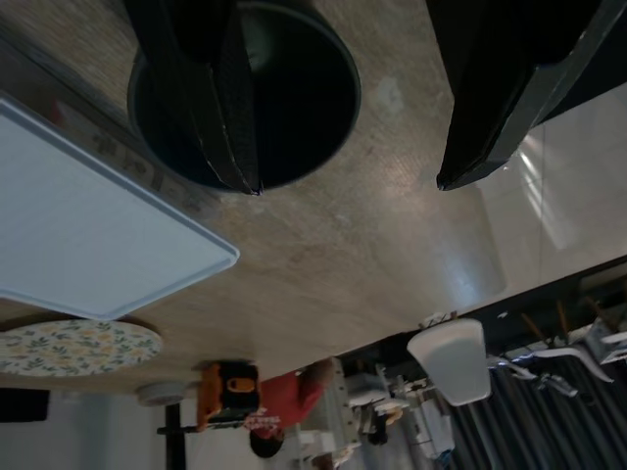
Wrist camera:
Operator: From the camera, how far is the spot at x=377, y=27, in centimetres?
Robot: 22 cm
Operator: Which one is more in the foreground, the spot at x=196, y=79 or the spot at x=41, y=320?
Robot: the spot at x=196, y=79
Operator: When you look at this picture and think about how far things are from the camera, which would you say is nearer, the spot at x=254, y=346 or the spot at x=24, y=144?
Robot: the spot at x=24, y=144
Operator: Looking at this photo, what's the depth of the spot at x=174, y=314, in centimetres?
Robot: 47 cm
